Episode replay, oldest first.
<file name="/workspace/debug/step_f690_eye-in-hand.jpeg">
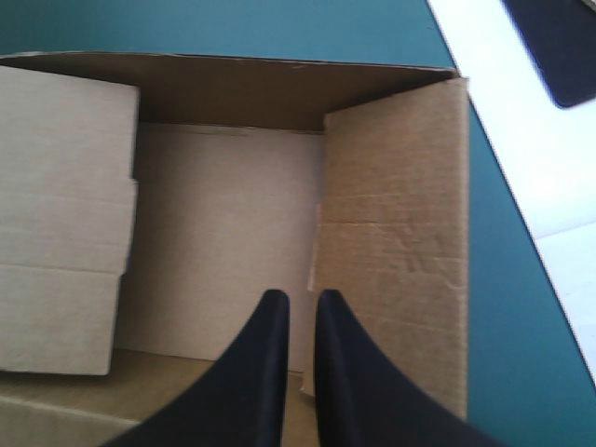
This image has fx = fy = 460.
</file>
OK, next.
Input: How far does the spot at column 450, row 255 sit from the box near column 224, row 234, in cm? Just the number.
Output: 18.0
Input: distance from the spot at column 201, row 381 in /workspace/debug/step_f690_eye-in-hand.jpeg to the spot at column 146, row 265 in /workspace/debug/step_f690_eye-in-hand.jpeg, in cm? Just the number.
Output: 29.1
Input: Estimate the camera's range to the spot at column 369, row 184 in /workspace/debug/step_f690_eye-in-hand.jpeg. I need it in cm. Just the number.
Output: 26.8
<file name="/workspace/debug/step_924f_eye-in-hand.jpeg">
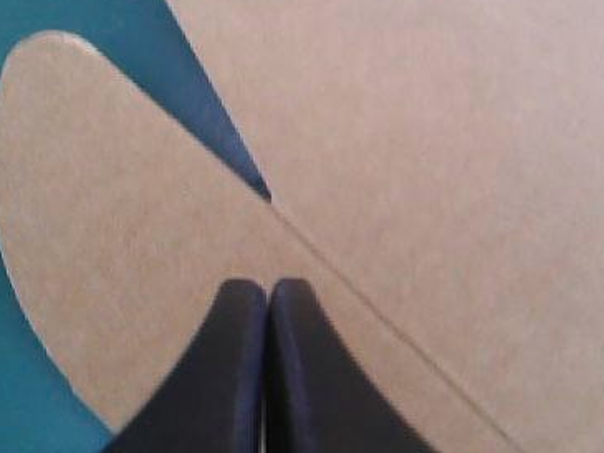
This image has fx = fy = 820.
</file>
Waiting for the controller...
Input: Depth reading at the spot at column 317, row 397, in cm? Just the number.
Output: 8.9
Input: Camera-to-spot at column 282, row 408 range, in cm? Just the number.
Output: 9.3
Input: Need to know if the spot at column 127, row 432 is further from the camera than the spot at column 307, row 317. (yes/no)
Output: no
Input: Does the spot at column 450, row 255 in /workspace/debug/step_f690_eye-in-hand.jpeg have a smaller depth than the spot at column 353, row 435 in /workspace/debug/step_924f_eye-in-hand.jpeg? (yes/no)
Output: no
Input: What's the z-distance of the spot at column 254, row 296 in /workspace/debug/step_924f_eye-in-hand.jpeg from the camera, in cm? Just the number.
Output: 11.3
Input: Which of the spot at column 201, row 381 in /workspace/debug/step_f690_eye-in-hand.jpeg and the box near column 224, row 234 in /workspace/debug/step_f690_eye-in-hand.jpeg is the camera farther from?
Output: box near column 224, row 234 in /workspace/debug/step_f690_eye-in-hand.jpeg
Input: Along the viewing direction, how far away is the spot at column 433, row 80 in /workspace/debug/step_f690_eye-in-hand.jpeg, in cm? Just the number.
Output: 24.2
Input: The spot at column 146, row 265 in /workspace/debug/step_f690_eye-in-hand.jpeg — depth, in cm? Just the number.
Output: 35.1
